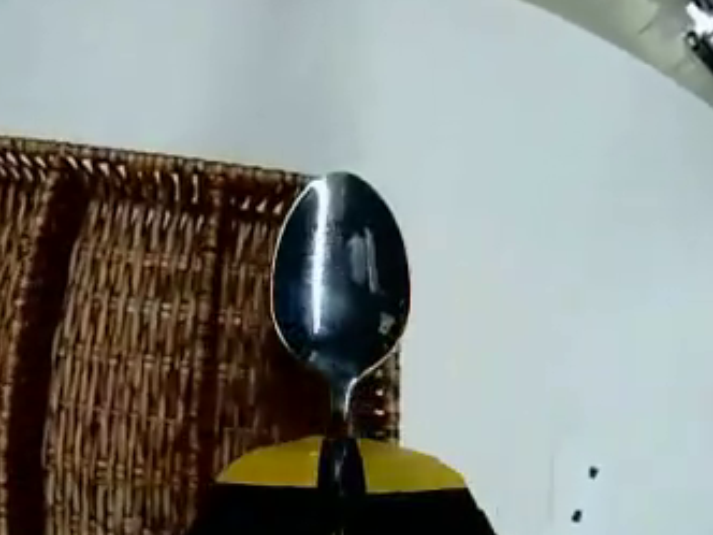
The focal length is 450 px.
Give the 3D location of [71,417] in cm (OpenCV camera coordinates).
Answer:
(-13.7, 7.5, 18.1)

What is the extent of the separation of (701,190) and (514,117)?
1.072 ft

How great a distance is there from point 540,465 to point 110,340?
266 millimetres

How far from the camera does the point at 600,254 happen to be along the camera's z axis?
1.115ft

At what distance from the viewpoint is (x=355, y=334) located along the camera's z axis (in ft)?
0.457

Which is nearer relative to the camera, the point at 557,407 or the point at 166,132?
the point at 166,132

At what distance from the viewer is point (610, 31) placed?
2203 millimetres

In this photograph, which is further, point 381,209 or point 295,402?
point 295,402

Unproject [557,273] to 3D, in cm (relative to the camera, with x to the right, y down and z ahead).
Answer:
(14.9, 0.6, 31.6)

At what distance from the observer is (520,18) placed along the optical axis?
427 mm

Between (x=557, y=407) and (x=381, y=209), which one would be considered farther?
(x=557, y=407)

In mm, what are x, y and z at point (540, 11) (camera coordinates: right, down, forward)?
(224, -302, 451)

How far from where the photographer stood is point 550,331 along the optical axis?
0.297 metres

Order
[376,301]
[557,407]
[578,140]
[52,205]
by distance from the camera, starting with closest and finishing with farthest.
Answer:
[376,301]
[52,205]
[557,407]
[578,140]

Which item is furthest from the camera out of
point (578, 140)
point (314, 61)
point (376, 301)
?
point (578, 140)

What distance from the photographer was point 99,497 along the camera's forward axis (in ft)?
0.569

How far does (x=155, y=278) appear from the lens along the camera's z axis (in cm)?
21.8

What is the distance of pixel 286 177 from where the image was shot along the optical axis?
8.26 inches

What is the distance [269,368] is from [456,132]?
220 millimetres

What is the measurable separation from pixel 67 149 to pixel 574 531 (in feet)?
1.258

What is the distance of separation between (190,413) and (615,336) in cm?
30.9

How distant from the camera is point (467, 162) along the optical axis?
12.61 inches

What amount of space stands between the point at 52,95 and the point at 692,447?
1.943 feet
